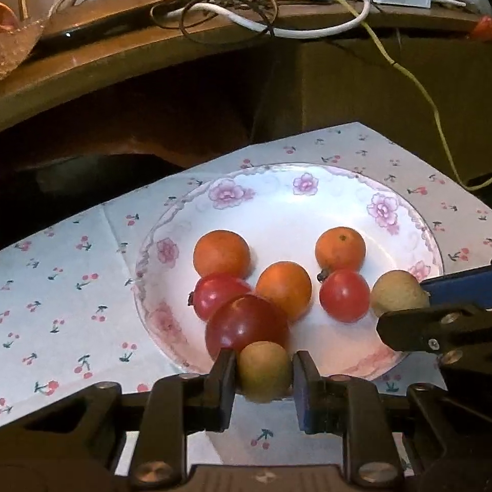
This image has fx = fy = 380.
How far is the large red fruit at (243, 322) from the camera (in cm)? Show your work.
Real size ≈ 3.9 cm
Opposite edges: (205, 327), (286, 317)
Size in the image = √((286 - 205)² + (327 - 317)²) = 82 px
Distance = focal length × real size / size in the image = 380 × 3.9 / 82 = 18.1 cm
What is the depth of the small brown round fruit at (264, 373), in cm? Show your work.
Real size ≈ 2.5 cm
Opposite edges: (262, 341), (267, 402)
Size in the image = √((267 - 262)² + (402 - 341)²) = 61 px
Distance = focal length × real size / size in the image = 380 × 2.5 / 61 = 15.6 cm
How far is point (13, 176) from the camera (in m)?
0.33
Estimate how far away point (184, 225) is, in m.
0.26
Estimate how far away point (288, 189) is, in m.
0.28
